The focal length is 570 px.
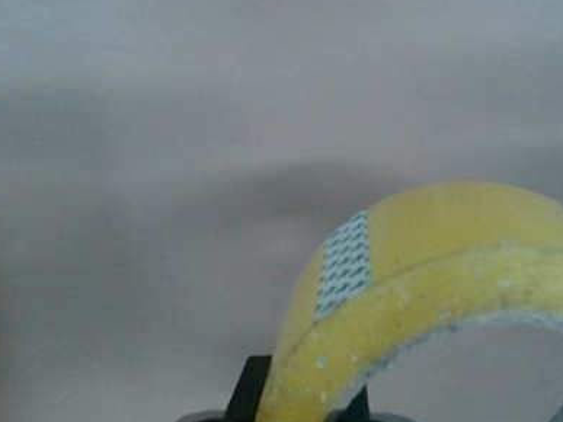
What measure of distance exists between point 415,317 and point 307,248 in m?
0.17

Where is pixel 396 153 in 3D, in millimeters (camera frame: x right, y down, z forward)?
(55, -27, 263)

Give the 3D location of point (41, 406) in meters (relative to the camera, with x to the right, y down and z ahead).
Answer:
(-0.128, 0.105, 0.319)

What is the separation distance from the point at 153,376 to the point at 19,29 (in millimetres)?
182

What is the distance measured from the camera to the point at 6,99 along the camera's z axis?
272mm

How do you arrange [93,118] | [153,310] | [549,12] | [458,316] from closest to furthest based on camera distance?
[458,316]
[549,12]
[93,118]
[153,310]

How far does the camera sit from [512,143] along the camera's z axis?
25.6 centimetres

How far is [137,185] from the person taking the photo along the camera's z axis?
0.28 meters

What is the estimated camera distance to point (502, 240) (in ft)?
0.36

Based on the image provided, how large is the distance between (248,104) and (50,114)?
0.09 m

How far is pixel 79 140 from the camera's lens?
27.5 cm

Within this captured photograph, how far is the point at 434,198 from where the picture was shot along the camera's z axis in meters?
0.14

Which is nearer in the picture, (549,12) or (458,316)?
(458,316)

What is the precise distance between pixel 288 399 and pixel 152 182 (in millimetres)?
175

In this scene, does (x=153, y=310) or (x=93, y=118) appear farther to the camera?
(x=153, y=310)

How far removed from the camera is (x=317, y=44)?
25.2 centimetres

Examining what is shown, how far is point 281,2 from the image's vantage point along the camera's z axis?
0.25 metres

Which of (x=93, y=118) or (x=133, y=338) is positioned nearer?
(x=93, y=118)

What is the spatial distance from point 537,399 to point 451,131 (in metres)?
0.16

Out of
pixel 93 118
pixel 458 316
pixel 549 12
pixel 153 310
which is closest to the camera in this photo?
pixel 458 316

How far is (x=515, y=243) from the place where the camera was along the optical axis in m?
0.11

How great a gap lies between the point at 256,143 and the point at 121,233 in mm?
82

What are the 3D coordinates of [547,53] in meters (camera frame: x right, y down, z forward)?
(0.121, -0.072, 0.243)
